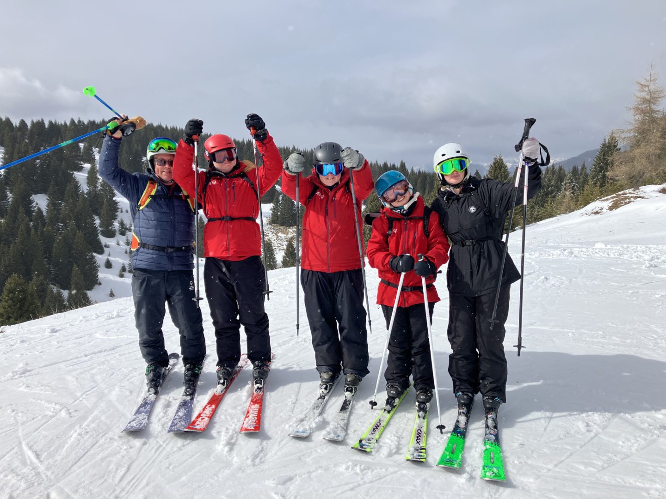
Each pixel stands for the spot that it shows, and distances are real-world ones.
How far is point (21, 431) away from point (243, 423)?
69.0 inches

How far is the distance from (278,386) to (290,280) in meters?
6.25

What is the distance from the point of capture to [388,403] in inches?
131

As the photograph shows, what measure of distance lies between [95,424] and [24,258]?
6263cm

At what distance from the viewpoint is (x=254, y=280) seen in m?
3.73

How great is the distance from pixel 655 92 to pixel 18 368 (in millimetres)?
39879

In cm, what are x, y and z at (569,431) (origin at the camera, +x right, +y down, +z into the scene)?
(182, 140, 300)

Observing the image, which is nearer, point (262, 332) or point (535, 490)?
point (535, 490)

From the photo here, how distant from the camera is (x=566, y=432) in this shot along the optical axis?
9.80 ft

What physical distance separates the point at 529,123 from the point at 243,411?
3391mm

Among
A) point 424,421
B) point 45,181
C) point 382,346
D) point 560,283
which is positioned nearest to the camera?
point 424,421

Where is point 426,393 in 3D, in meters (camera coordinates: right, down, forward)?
(0.79, 1.22, 3.29)

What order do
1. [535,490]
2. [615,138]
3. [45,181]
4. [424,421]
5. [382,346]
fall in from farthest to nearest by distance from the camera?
[45,181] > [615,138] > [382,346] > [424,421] > [535,490]

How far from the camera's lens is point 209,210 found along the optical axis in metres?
3.65

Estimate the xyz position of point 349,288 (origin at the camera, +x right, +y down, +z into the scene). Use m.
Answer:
(0.15, 0.36, 3.57)

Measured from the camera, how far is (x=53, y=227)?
2430 inches

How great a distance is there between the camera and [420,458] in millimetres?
2660

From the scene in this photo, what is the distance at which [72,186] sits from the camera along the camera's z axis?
7006 cm

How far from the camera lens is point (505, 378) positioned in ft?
10.2

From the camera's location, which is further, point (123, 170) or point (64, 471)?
point (123, 170)

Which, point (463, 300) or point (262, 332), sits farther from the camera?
point (262, 332)

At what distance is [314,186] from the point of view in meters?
3.72

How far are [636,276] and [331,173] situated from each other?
8.47 m
